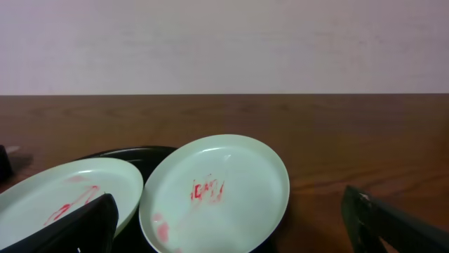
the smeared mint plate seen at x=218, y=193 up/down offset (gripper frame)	down: 123 millimetres
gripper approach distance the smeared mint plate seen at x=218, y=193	151 millimetres
